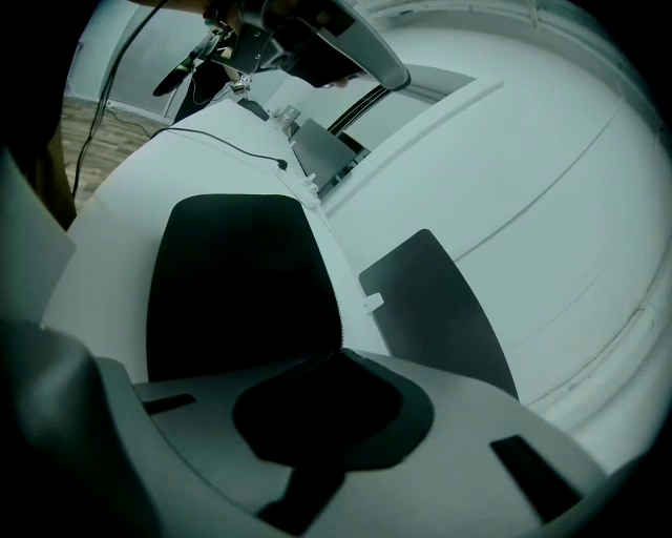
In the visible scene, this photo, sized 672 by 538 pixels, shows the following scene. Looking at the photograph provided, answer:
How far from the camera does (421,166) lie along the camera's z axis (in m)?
0.49

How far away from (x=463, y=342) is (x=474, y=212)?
37.7 centimetres

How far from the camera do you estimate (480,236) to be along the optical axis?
0.37m

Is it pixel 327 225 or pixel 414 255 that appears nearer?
pixel 414 255

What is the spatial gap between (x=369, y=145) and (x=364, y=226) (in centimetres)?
65.8

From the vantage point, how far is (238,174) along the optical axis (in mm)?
340

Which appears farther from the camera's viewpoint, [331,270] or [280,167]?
[280,167]

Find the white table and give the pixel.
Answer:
[114, 252]

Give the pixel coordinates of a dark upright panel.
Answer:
(442,306)

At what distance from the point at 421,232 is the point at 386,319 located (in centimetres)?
23.8

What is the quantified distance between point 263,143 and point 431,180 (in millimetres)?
762

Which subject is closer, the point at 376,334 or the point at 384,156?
the point at 376,334

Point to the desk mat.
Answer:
(240, 281)

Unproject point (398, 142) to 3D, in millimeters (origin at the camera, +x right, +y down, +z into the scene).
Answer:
(250, -523, 524)

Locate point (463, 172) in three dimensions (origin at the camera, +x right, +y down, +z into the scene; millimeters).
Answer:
(422, -325, 399)

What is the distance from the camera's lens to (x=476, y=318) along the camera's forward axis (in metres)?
0.26

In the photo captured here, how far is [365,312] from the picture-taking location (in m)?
0.42

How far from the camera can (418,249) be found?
1.198 feet

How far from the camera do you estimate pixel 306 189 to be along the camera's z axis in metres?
0.54

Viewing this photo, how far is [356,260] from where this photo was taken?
61.6cm
